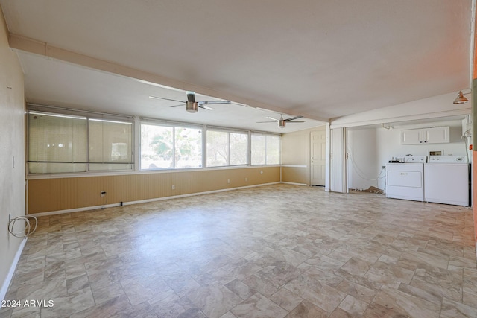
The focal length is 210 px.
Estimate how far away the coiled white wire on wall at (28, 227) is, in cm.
256.4
